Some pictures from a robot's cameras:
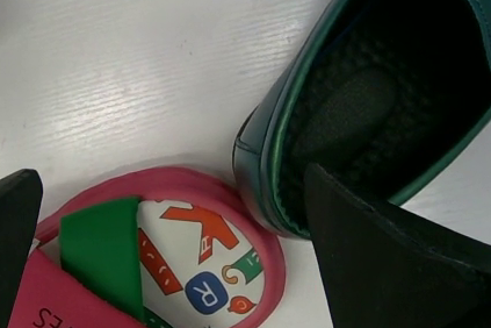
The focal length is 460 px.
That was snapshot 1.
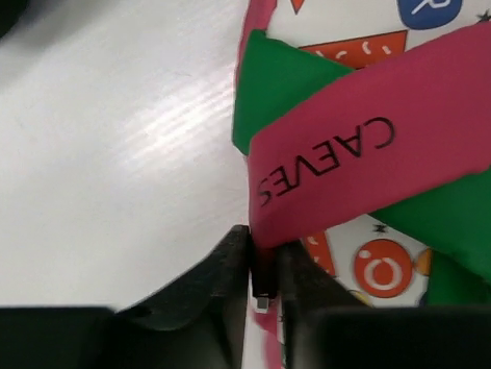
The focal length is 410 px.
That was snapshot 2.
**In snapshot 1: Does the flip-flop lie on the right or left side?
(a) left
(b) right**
(a)

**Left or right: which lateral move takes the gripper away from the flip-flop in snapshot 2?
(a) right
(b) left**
(b)

